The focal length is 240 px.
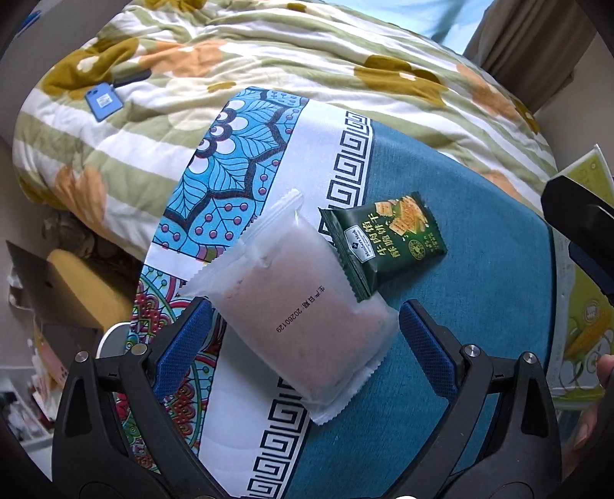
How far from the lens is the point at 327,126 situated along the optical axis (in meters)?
0.182

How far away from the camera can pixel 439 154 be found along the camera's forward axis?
0.199 m

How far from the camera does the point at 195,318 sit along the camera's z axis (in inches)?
3.53

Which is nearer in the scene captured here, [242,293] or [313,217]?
[242,293]

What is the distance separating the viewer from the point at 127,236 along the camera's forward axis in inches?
14.66

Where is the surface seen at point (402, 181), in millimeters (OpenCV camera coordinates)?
(75, -44, 174)

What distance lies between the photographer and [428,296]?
0.479 feet

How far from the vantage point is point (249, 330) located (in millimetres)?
104

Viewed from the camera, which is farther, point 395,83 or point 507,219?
point 395,83

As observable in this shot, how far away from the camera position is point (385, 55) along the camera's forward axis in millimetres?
525

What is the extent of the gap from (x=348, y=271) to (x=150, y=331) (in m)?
0.127

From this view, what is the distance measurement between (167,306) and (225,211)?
0.074 metres

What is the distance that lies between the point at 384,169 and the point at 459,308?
124mm

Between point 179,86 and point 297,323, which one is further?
point 179,86

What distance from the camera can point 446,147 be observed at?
0.431 m

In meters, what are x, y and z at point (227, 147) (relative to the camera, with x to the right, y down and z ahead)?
(-0.060, -0.067, 0.163)

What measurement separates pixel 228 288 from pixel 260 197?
0.070 metres

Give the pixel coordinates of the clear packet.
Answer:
[299,307]
